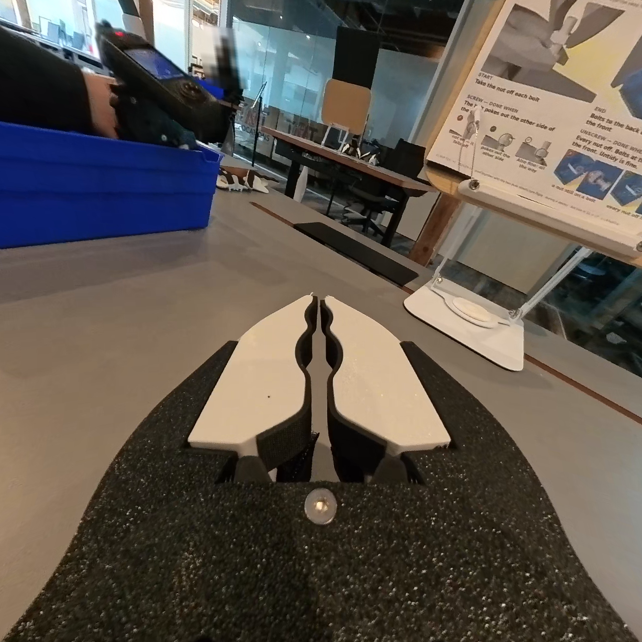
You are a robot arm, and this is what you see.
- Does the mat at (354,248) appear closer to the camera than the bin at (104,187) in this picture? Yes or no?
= No
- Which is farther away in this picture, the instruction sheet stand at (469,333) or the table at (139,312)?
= instruction sheet stand
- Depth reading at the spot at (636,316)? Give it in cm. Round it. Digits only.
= 214
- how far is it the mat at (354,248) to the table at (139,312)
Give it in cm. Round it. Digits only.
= 40
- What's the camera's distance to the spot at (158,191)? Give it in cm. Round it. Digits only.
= 32
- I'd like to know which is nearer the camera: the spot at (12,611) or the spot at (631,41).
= spot at (12,611)
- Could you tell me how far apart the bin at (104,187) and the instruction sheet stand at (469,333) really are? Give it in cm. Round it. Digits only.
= 46
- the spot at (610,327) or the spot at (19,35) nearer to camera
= spot at (19,35)
